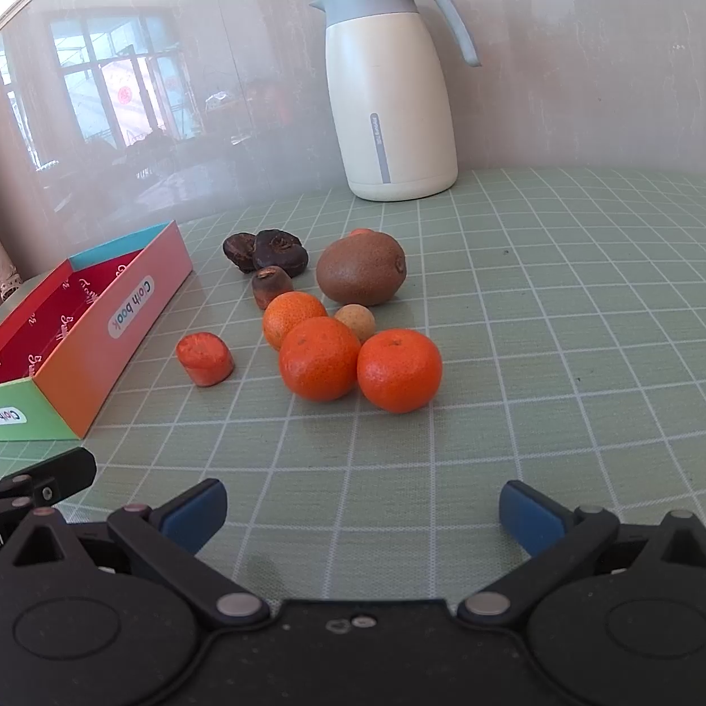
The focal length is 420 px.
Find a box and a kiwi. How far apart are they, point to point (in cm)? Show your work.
Box: at (39, 379), depth ~ 20.0 cm
Kiwi: at (360, 269), depth ~ 25.2 cm
Offset across the image ~ 20.6 cm
Depth offset = 25.2 - 20.0 = 5.2 cm
Total distance = sqrt(offset across the image**2 + depth offset**2) = sqrt(20.6**2 + 5.2**2) = 21.2 cm
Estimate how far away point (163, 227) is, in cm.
36.8
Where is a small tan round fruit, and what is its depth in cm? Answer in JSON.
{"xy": [360, 317], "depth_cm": 23.4}
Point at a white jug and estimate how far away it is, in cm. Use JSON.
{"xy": [385, 77], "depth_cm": 33.3}
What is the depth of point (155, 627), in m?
0.046
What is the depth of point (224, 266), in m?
0.389
